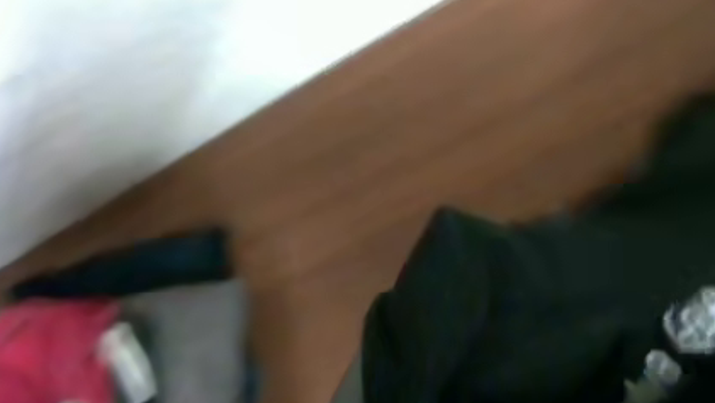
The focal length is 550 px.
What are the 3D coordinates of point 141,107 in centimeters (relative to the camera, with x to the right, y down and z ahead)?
(-17.0, -7.5, 45.0)

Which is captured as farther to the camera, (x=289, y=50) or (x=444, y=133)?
(x=289, y=50)

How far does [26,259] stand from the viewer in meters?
0.618

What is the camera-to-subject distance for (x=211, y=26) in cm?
38.7

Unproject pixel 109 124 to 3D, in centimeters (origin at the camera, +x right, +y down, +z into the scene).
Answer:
(-19.7, -6.2, 45.7)

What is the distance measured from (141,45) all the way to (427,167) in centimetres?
21.7

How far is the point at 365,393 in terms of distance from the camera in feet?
0.238

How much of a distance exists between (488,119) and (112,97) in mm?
282

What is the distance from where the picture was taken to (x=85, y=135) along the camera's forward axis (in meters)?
0.462

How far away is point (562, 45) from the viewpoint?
0.372 meters

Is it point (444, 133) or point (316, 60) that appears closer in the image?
point (444, 133)

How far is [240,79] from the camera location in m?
0.450

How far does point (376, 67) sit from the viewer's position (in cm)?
44.5

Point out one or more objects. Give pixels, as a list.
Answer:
- black cloth [544, 317]

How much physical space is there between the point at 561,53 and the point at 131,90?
31.9 centimetres

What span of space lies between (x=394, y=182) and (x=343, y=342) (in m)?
0.125

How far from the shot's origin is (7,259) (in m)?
0.622

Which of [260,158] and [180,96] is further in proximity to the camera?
[260,158]
